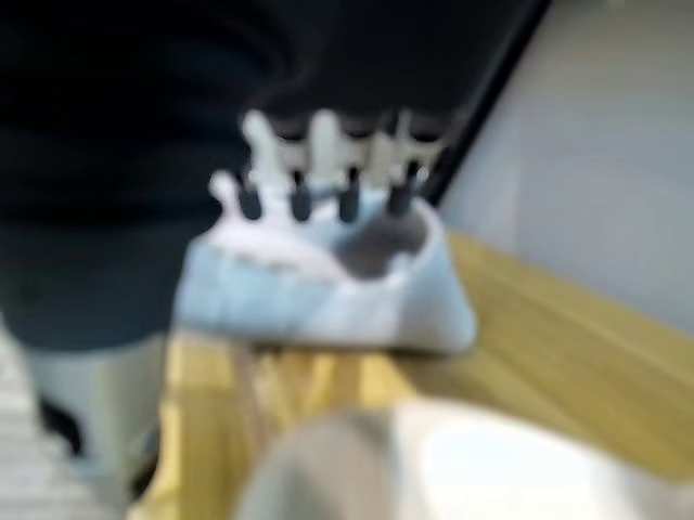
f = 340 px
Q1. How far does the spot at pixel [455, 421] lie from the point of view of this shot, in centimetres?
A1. 14 centimetres

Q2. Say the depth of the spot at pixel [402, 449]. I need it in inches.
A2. 5 inches

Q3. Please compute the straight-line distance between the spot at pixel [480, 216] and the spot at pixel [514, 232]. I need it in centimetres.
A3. 8 centimetres

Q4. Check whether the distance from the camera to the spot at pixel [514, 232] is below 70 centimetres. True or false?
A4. true

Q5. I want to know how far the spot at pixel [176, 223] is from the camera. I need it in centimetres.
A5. 6 centimetres

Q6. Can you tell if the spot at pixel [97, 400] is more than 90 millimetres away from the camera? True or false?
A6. false

